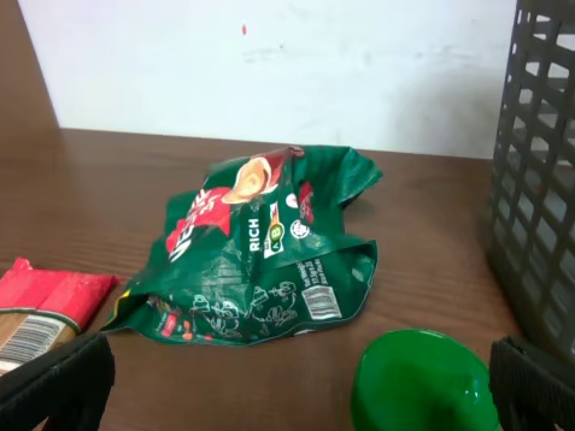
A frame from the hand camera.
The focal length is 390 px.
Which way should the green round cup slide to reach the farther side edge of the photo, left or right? left
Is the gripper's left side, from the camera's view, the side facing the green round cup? no
